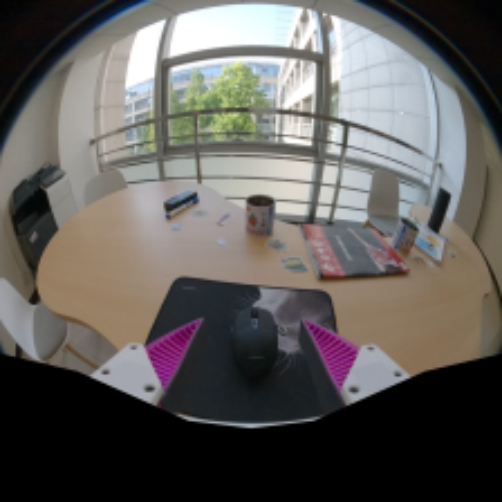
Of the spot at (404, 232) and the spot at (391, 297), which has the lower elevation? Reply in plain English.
Of the spot at (404, 232) and the spot at (391, 297), the spot at (391, 297) is lower.
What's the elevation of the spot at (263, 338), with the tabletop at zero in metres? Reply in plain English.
Relative to the tabletop, the height of the spot at (263, 338) is 0.042 m.
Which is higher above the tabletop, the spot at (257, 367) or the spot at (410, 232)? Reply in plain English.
The one that's higher is the spot at (410, 232).
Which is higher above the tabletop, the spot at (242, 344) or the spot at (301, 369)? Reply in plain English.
Of the spot at (242, 344) and the spot at (301, 369), the spot at (242, 344) is higher.
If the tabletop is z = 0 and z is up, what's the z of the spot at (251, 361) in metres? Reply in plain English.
Measured up from the tabletop, the spot at (251, 361) is at 0.033 m.
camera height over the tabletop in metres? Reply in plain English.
The camera is 0.278 m above the tabletop.
